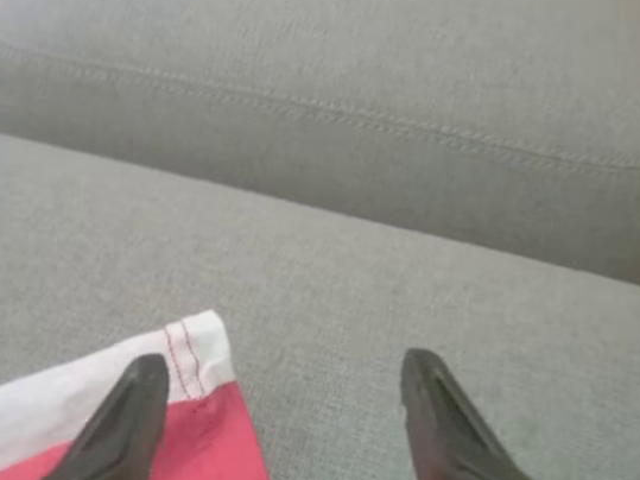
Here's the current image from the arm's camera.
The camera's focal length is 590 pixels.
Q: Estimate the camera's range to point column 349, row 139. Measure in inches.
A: 15.6in
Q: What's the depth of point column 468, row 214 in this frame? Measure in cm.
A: 39.5cm
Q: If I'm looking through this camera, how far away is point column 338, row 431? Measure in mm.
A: 179mm
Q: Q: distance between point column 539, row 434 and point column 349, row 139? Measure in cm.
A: 25.2cm
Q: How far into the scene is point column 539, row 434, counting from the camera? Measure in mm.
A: 185mm
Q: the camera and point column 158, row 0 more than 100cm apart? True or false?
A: false
